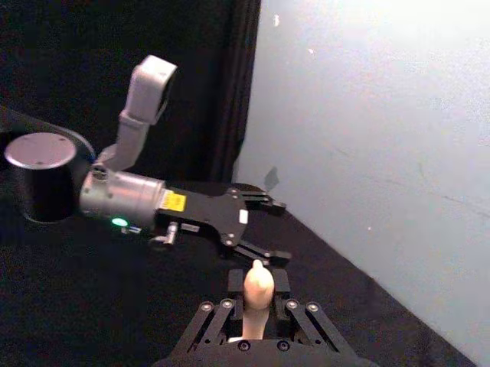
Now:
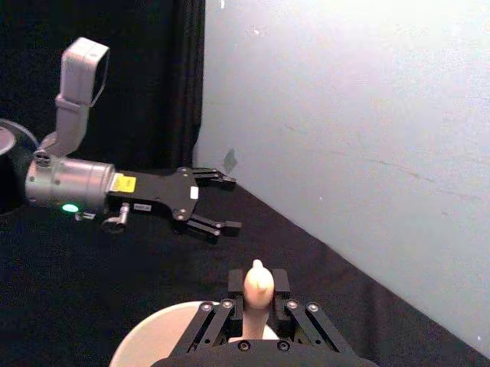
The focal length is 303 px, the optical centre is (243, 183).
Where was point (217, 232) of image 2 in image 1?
[266, 262]
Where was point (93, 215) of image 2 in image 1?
[138, 229]
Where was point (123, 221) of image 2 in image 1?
[171, 241]
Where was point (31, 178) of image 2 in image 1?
[86, 190]
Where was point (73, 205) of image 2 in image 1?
[123, 219]
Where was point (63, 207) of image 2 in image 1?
[113, 220]
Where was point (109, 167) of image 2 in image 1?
[160, 183]
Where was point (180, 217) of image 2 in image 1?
[228, 242]
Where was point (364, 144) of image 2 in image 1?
[425, 175]
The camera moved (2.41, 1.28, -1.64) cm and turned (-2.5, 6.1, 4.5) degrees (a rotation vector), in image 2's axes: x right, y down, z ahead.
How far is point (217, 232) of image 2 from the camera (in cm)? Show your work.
In image 1: (266, 262)
Lens distortion: small
Corrected for the turn = (266, 262) rotated by (2.5, -6.1, -4.5) degrees = (239, 247)
Disparity in x = 239 - 217 = 22 px
Pixels from centre = 239 - 243 = -4 px
Depth = (focal length * move right - pixels from centre * move ahead) / disparity = (303 * 2.41 - (-4) * (-1.64)) / 22 = (730.23 - 6.56) / 22 = 723.67 / 22 = 32.9 cm
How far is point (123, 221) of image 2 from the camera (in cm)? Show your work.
In image 1: (171, 241)
Lens distortion: small
Corrected for the turn = (171, 241) rotated by (2.5, -6.1, -4.5) degrees = (141, 236)
Disparity in x = 141 - 123 = 18 px
Pixels from centre = 141 - 243 = -102 px
Depth = (focal length * move right - pixels from centre * move ahead) / disparity = (303 * 2.41 - (-102) * (-1.64)) / 18 = (730.23 - 167.28) / 18 = 562.95 / 18 = 31.3 cm
